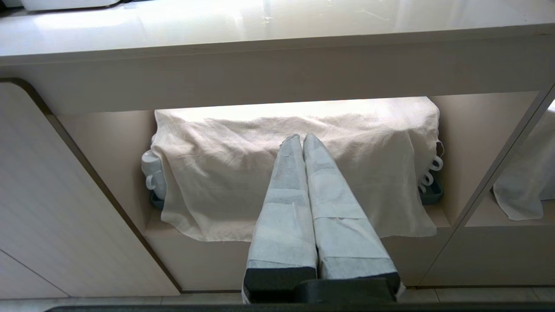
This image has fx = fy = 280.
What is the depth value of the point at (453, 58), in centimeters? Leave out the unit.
40.3
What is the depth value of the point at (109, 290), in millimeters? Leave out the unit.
979
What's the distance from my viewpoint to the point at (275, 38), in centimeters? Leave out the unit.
38.5
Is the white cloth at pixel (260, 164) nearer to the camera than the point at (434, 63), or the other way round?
point at (434, 63)
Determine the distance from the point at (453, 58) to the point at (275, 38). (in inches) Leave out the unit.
10.1
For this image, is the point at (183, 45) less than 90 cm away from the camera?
Yes.
